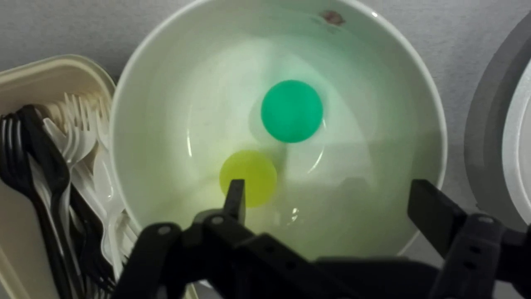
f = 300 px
Q: How far away does the white bowl sit from the point where this was shot? In mm, please. Answer in a sentence.
A: Seen from the camera, the white bowl lies at a depth of 210 millimetres.
Q: For my lab report, what is the width of the green ball at pixel (291, 111)? In mm, please. Answer in a sentence.
A: Side to side, the width of the green ball at pixel (291, 111) is about 42 millimetres.
Q: Estimate depth: the yellow ball at pixel (259, 180). In mm, please. Answer in a sentence.
A: Measured from the camera, the yellow ball at pixel (259, 180) is 216 millimetres away.
Q: From this vantage point, how far off is the green ball at pixel (291, 111)? In mm, please. Answer in a sentence.
A: The depth of the green ball at pixel (291, 111) is 204 millimetres.
